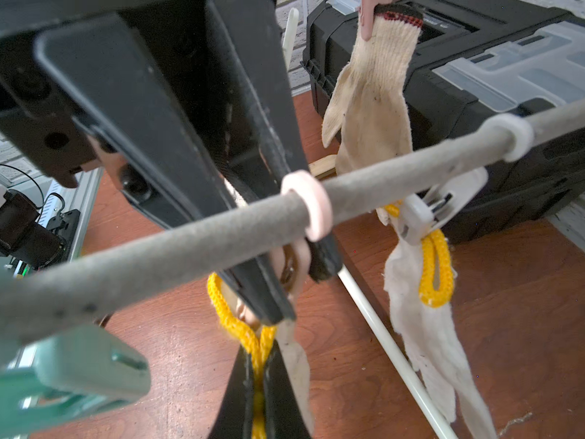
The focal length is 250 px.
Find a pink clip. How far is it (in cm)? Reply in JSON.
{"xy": [299, 182], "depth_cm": 5.9}
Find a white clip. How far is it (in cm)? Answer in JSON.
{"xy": [511, 122], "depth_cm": 7.5}
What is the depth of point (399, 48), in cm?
17.7
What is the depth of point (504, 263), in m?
0.290
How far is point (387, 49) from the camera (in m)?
0.185
